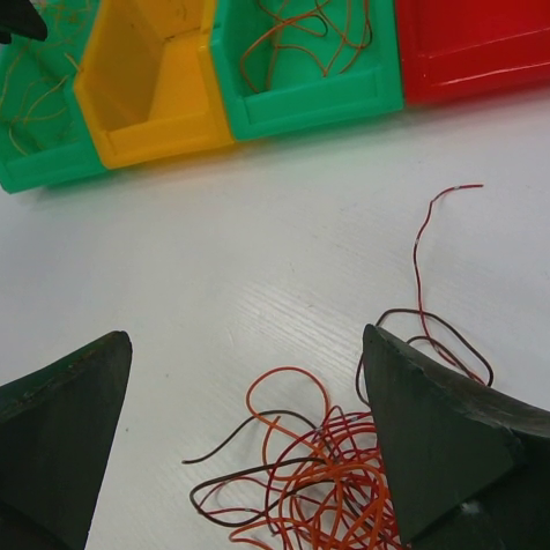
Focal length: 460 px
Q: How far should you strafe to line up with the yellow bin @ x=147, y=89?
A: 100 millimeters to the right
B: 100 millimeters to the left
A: B: 100 millimeters to the left
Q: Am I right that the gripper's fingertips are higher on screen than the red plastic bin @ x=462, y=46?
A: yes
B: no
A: B: no
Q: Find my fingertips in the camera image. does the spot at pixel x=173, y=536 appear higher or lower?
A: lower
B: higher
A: A: lower
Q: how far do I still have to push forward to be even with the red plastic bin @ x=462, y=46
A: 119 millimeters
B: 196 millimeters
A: B: 196 millimeters
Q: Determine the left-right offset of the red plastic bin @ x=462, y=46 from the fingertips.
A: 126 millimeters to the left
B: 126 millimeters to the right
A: B: 126 millimeters to the right
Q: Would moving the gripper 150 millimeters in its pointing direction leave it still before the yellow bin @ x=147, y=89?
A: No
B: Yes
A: B: Yes
